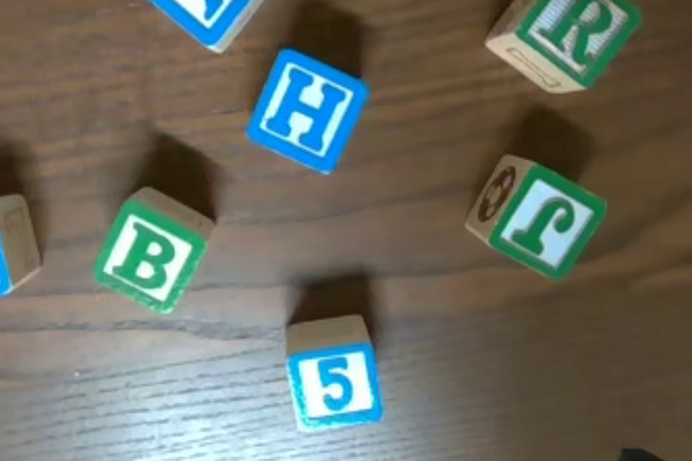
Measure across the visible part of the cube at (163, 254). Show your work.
Physical size: about 3.0 cm
Endpoints: (113, 229), (195, 270)
Apparent size = sqrt((195 - 113)^2 + (270 - 229)^2) = 92 px
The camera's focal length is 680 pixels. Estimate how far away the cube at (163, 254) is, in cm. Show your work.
Depth = focal length * physical size / apparent size = 680 * 3.0 / 92 = 22.2 cm
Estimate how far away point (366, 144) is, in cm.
24.3
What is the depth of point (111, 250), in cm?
22.2
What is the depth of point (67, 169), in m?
0.24
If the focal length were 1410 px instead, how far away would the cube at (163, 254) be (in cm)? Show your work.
Depth = focal length * physical size / apparent size = 1410 * 3.0 / 92 = 46.0 cm
